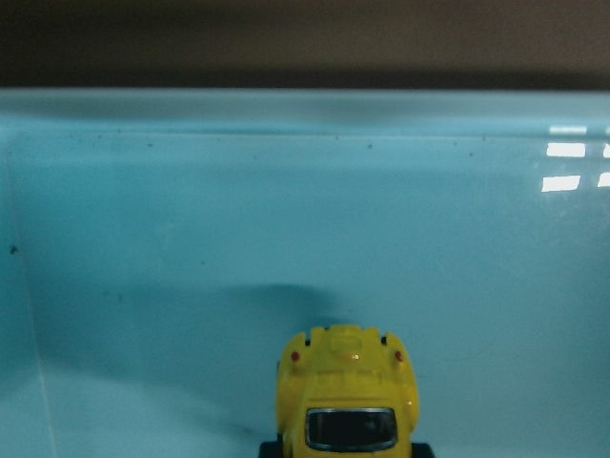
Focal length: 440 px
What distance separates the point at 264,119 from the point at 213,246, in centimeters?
5.3 cm
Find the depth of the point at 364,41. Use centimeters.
15.4 cm
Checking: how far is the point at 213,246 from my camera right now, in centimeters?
17.4 cm
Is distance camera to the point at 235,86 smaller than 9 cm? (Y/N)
N
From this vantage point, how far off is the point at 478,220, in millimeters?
165 mm
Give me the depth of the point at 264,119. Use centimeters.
16.2 cm
